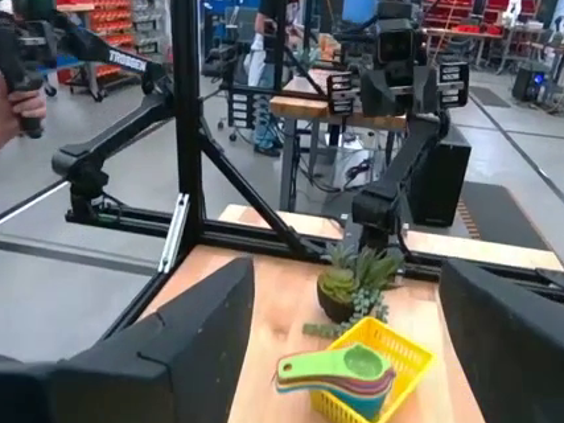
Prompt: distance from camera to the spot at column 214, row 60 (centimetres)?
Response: approximately 187.7 centimetres

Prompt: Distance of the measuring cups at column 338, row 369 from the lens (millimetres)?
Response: approximately 502 millimetres

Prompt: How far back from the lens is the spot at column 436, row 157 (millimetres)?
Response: approximately 2303 millimetres

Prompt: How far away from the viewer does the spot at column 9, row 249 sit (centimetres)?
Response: approximately 226.6 centimetres

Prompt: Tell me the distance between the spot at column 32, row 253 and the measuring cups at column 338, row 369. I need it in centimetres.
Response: approximately 220.2 centimetres

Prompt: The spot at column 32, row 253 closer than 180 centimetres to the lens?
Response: no

